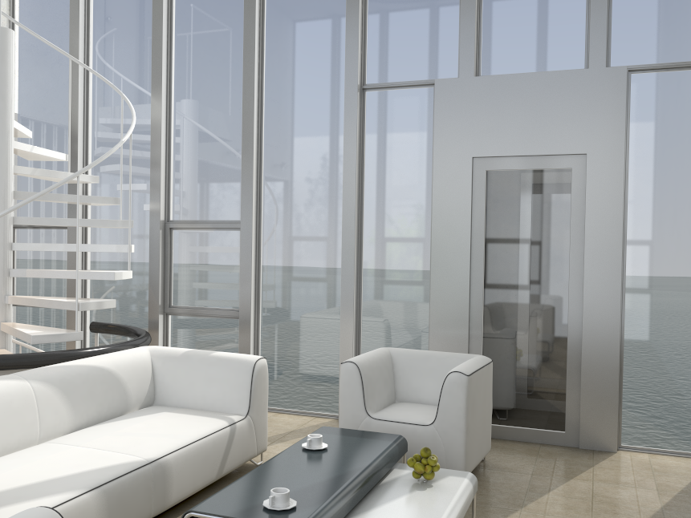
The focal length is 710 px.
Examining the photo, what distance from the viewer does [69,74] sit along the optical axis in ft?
20.6

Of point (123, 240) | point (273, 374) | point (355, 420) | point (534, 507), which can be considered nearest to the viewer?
point (534, 507)

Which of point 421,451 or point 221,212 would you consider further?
point 221,212

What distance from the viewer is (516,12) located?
5.36 m

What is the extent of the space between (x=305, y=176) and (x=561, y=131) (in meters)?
2.05

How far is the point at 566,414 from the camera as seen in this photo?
5.17 m

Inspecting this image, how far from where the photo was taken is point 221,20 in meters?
6.19

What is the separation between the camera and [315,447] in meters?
3.54

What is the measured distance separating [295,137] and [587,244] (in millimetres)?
2474

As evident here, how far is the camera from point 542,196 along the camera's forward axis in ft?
17.2

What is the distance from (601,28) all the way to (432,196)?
5.49ft

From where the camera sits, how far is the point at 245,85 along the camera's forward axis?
5.99 metres

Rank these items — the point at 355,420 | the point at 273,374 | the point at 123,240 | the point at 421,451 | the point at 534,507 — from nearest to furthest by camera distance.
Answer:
the point at 421,451 < the point at 534,507 < the point at 355,420 < the point at 273,374 < the point at 123,240

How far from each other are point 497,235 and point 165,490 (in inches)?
120

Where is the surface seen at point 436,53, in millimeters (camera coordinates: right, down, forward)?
(709, -1598, 5564)

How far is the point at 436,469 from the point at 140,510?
1403 mm

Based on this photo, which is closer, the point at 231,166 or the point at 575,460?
the point at 575,460

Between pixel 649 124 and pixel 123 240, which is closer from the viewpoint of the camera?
pixel 649 124

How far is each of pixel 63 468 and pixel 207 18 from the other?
4343 mm

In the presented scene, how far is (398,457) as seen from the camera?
12.1 feet

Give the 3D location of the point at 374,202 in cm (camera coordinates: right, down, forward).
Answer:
(23, -45, 574)

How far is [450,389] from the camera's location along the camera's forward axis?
4138 mm

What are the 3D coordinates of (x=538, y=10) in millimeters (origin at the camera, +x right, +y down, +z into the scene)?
(1420, -1839, 5316)
